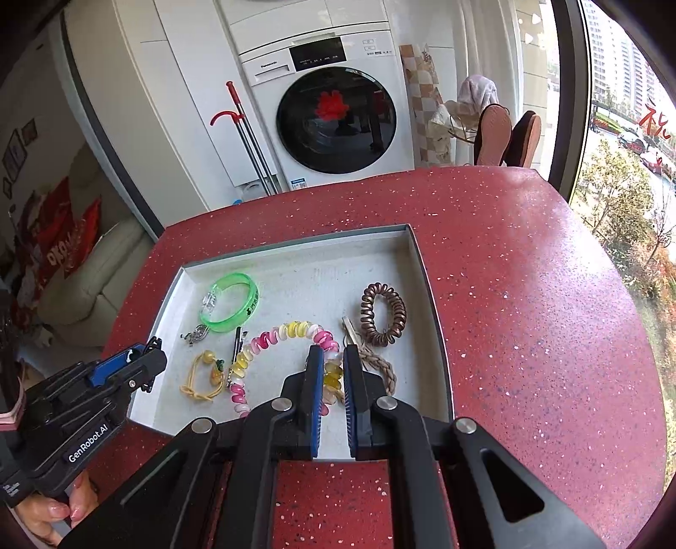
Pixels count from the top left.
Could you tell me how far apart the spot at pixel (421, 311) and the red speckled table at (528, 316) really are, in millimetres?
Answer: 111 mm
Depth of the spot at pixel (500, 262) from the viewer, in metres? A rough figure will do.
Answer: 0.24 m
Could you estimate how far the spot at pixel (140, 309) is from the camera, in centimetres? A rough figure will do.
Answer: 34 cm
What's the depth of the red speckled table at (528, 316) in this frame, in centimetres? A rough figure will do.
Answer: 19 cm
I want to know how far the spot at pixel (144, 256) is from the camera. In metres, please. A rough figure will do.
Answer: 0.99 m
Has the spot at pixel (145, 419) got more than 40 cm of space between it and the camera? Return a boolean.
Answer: false
